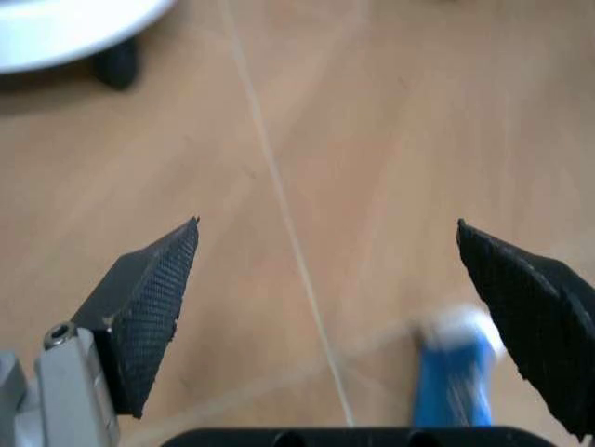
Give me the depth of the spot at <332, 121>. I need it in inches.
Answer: ~15 inches
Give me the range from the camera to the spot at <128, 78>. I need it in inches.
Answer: ~15 inches
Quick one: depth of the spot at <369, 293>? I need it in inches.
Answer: ~11 inches
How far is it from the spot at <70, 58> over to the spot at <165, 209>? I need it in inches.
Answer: ~8 inches
